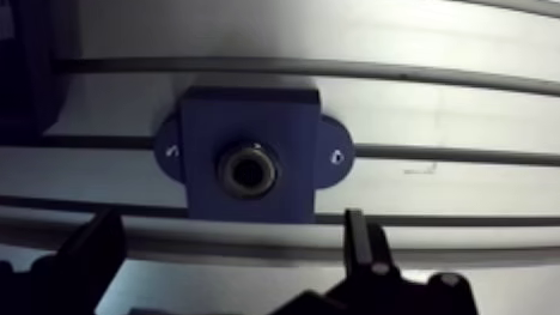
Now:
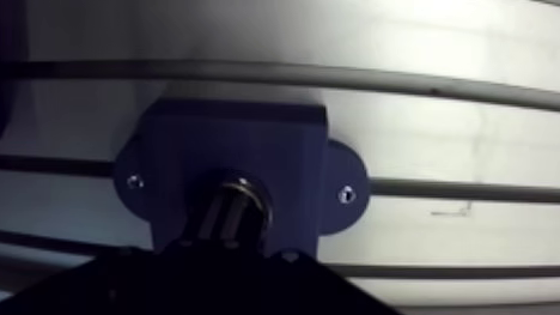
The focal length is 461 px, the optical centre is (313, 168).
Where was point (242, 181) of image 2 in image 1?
[257, 148]
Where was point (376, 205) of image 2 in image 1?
[359, 165]
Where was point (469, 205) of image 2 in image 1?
[435, 165]
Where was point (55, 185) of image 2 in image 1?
[102, 157]
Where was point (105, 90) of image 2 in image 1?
[147, 81]
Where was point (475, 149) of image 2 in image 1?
[437, 120]
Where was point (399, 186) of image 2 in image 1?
[378, 150]
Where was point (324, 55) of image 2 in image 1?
[317, 51]
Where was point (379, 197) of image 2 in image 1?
[362, 158]
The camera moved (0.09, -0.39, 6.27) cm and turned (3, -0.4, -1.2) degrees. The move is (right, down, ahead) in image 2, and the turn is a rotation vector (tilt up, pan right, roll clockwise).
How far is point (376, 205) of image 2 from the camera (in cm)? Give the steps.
Same point in image 1: (359, 165)
Lens distortion: small
Without the rotation = (359, 165) rotated by (-3, 0.4, 1.2) degrees = (362, 190)
Shift in y = 190 − 205 = -15 px
Pixels from centre = 190 − 168 = 22 px
Depth = (focal length × move down − pixels from centre × move ahead) ÷ shift = (461 × (-0.39) − 22 × 6.27) ÷ (-15) = (-179.79 − 137.94) ÷ (-15) = -317.73 ÷ (-15) = 21.2 cm
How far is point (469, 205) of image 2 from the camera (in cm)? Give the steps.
Same point in image 1: (435, 165)
Lens distortion: too large to triangulate
Depth by eye ≈ 21.8 cm
